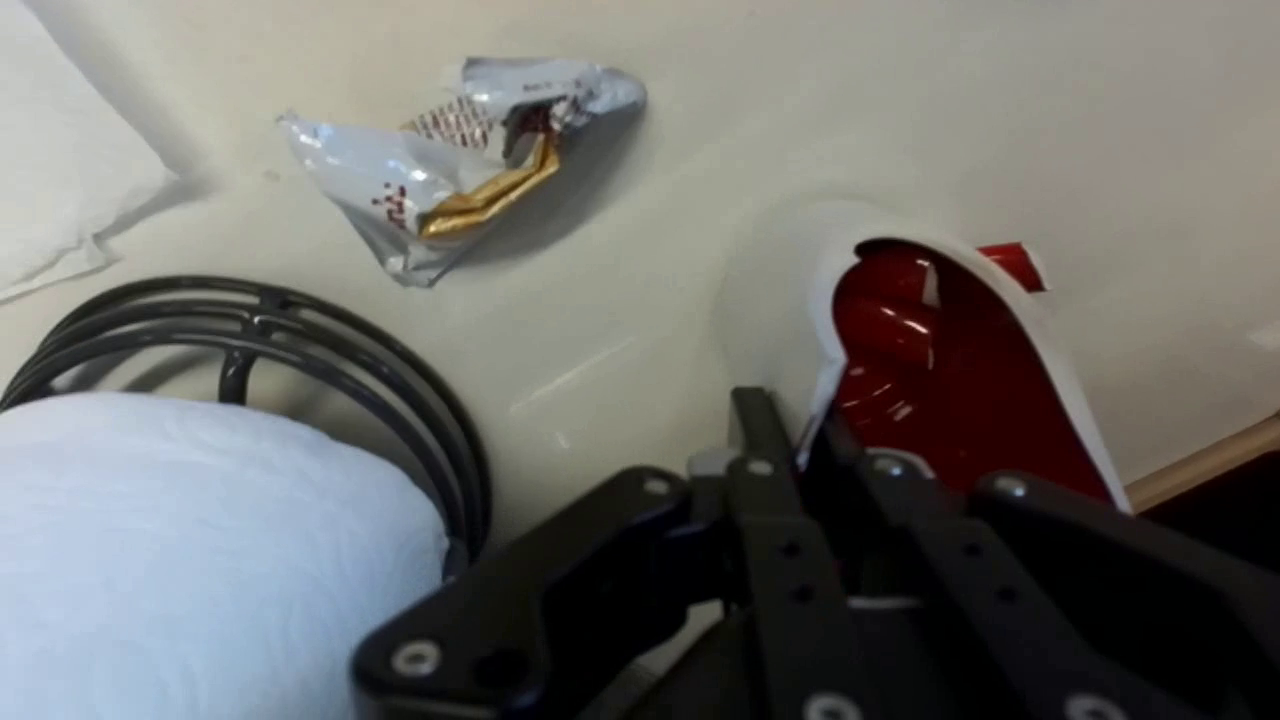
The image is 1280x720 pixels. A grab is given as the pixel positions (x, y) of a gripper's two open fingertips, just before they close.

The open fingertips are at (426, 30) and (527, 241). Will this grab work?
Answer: Yes

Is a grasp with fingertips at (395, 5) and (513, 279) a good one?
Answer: Yes

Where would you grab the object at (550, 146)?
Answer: [[438, 17], [524, 251]]

